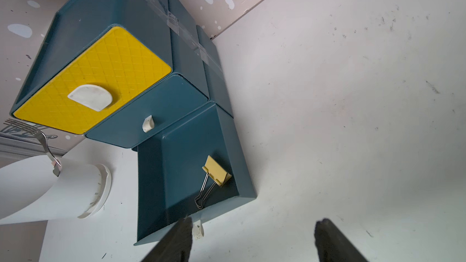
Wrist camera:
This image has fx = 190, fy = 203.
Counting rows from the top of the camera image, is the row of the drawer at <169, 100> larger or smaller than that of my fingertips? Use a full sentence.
The row number is smaller for the drawer at <169, 100>.
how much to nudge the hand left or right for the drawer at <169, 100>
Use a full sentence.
The TCP must translate sideways to align with the drawer at <169, 100>, by 12.4 centimetres to the left.
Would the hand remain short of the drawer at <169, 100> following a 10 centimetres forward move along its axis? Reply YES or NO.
YES
